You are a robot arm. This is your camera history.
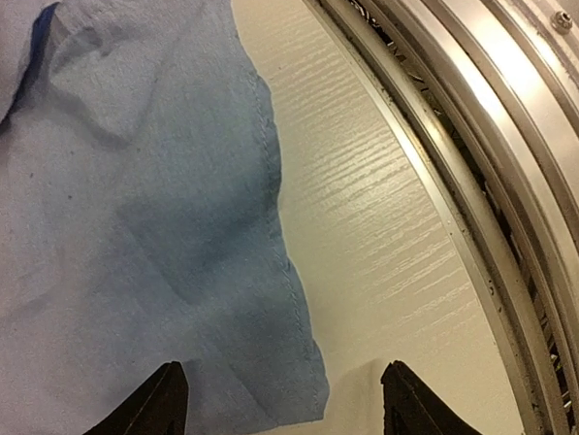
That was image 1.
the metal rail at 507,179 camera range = 11 centimetres.
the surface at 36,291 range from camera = 13 centimetres.
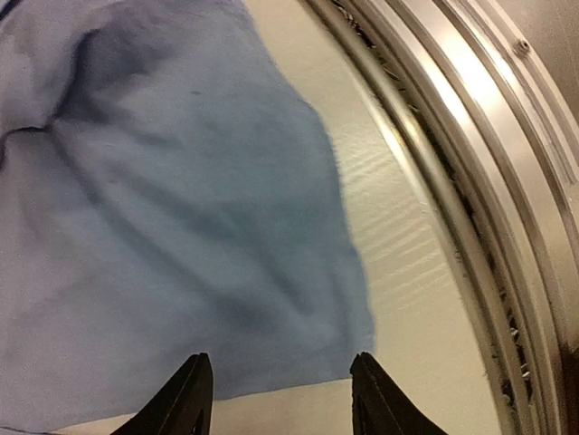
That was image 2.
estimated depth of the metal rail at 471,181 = 14 centimetres.
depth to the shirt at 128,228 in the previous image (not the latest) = 13 centimetres.
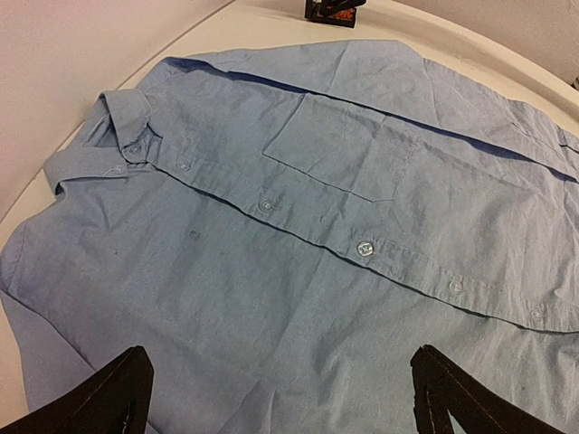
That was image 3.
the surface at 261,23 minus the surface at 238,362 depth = 23 centimetres.
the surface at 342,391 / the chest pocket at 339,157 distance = 20 centimetres.
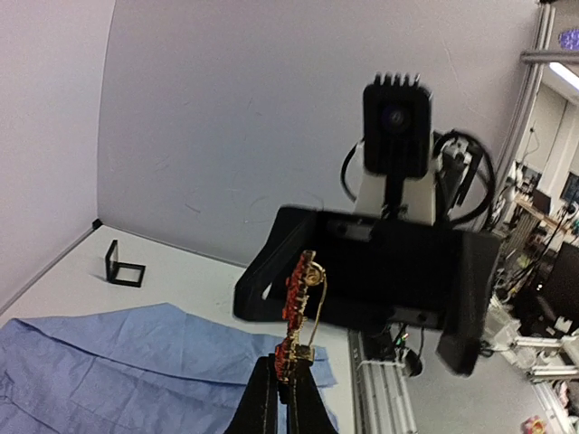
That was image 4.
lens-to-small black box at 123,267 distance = 66 centimetres.
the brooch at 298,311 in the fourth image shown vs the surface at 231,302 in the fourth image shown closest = The brooch at 298,311 in the fourth image shown.
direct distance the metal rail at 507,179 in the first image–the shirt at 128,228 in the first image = 16 centimetres.
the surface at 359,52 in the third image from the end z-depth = 15 centimetres.
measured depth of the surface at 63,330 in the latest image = 44 centimetres.
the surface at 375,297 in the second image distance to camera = 14 centimetres.
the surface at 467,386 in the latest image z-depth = 52 centimetres.
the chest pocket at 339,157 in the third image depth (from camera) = 28 centimetres.
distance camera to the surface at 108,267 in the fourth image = 59 centimetres.
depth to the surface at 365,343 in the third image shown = 20 centimetres.
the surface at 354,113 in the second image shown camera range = 15 centimetres.
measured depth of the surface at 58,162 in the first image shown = 14 centimetres.
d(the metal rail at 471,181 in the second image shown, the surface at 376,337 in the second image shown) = 9 centimetres.
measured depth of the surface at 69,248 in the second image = 16 centimetres.
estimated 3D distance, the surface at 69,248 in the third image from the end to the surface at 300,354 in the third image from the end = 15 centimetres.
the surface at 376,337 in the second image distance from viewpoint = 14 centimetres.
